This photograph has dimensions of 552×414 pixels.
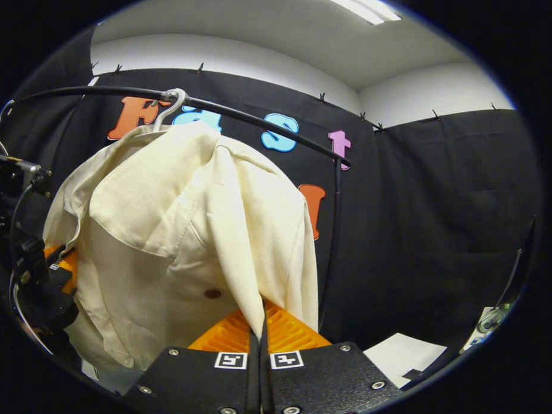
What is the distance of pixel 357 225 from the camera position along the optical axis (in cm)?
117.5

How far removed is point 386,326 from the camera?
92.6cm

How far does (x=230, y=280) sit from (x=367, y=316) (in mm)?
1497

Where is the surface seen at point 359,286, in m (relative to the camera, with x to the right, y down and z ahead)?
(0.611, 0.628, 1.166)

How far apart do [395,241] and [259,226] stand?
52.20 inches

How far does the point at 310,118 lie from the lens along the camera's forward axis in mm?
1060

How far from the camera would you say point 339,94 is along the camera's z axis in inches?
66.14

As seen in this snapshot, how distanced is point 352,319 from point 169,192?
1551 millimetres

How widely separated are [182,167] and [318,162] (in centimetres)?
103.4

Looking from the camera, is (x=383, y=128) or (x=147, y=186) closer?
(x=147, y=186)

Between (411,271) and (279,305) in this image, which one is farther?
(411,271)

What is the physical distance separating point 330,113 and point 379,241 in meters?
1.066

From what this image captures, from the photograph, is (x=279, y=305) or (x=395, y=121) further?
(x=395, y=121)

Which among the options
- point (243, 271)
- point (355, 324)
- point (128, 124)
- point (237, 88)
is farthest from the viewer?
point (355, 324)

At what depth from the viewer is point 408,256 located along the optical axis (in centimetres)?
101.0

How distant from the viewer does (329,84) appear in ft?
5.328

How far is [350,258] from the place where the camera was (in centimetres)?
113.6

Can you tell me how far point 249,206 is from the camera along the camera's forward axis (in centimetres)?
13.9

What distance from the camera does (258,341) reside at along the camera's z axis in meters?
0.081

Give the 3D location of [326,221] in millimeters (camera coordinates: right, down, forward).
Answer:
(296, 92, 1090)

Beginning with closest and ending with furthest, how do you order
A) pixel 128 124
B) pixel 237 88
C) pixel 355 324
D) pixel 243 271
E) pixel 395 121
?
pixel 243 271 → pixel 128 124 → pixel 237 88 → pixel 355 324 → pixel 395 121

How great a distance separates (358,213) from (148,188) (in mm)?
1247

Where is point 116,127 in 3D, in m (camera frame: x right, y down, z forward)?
(-0.734, -0.444, 0.585)
